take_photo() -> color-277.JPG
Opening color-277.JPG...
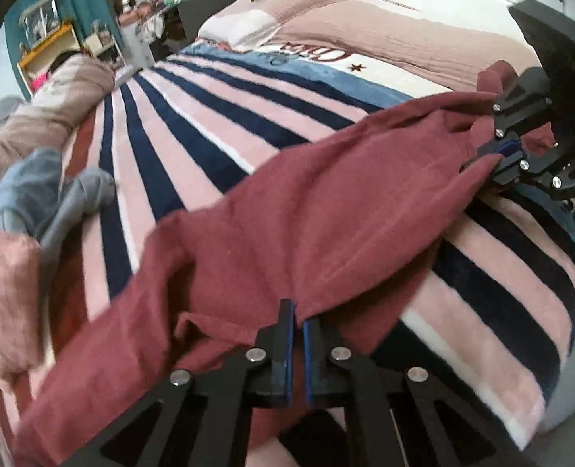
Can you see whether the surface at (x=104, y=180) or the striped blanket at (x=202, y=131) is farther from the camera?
the striped blanket at (x=202, y=131)

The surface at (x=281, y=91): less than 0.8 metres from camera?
yes

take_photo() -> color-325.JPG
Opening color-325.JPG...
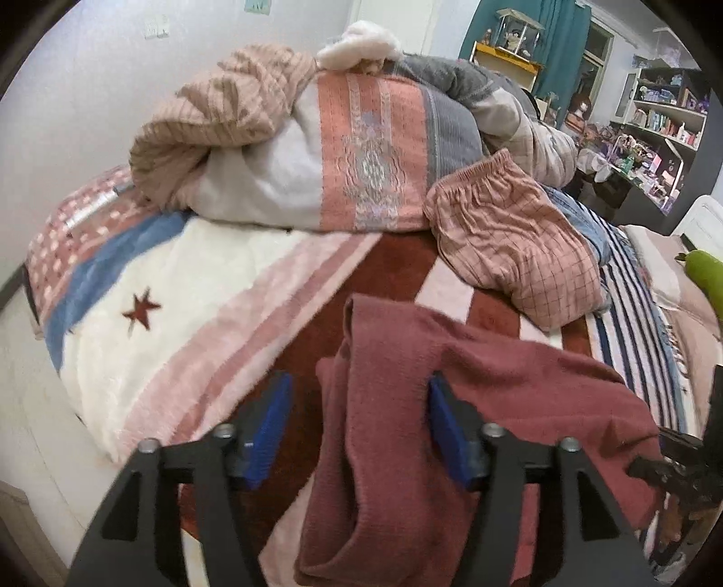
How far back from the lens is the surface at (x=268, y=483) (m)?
approximately 0.155 metres

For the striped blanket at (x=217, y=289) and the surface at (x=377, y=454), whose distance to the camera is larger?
the striped blanket at (x=217, y=289)

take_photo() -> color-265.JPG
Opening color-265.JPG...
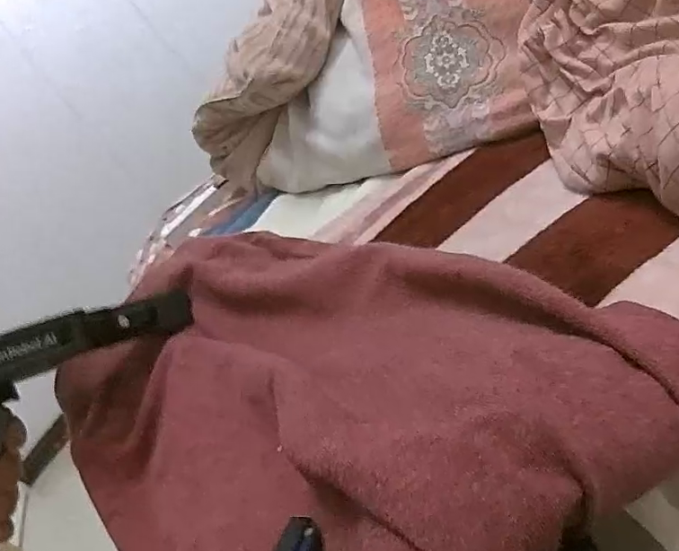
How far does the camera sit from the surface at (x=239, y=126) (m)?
approximately 0.603 metres

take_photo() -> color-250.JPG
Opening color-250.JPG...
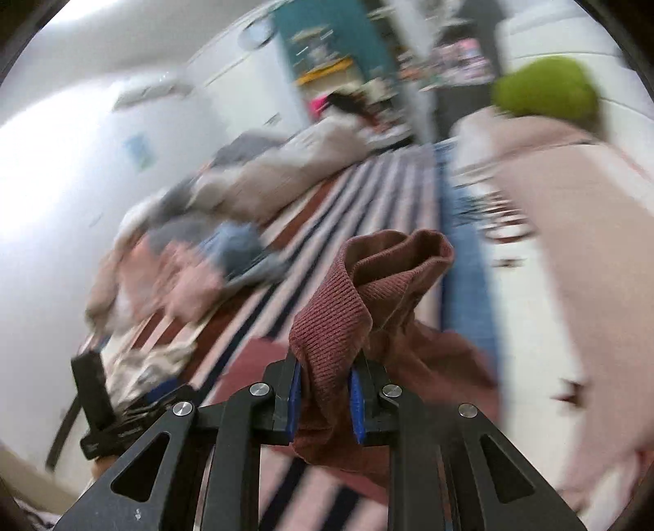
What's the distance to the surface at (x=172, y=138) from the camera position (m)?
approximately 2.283 metres

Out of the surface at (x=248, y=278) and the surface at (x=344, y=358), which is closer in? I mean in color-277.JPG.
the surface at (x=344, y=358)

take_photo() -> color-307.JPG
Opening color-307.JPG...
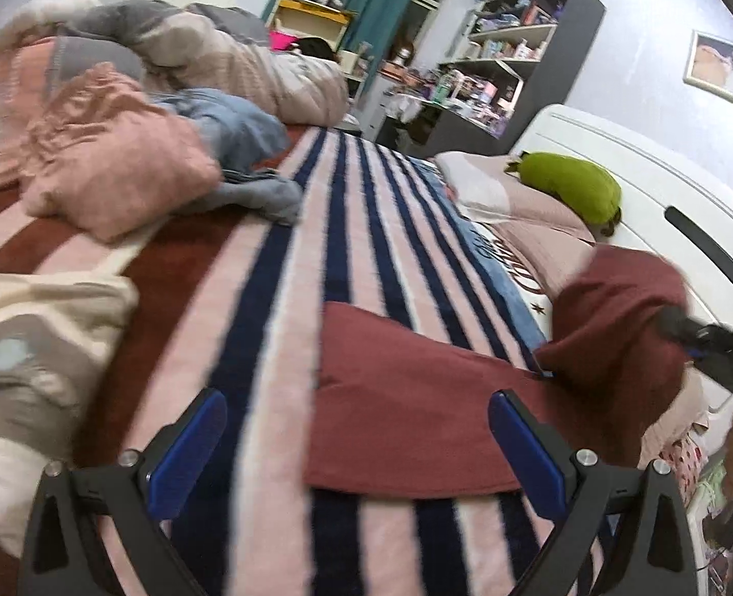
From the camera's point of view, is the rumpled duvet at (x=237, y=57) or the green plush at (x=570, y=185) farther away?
the green plush

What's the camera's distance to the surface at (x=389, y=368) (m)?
approximately 0.230 metres

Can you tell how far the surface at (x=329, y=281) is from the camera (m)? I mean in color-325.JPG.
approximately 0.282 metres

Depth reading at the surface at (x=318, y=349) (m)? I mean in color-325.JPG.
approximately 0.229 metres

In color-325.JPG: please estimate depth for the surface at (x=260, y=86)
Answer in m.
approximately 0.238 metres

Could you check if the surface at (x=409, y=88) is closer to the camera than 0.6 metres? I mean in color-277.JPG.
yes

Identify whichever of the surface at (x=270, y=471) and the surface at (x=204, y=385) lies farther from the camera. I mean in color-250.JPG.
the surface at (x=204, y=385)

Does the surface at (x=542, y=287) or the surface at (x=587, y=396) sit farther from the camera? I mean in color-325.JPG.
the surface at (x=542, y=287)

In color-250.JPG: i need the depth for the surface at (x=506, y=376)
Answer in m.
approximately 0.208 metres

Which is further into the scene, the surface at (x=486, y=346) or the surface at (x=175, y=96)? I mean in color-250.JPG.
the surface at (x=175, y=96)

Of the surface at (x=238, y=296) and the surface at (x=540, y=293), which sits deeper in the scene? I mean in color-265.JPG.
the surface at (x=238, y=296)

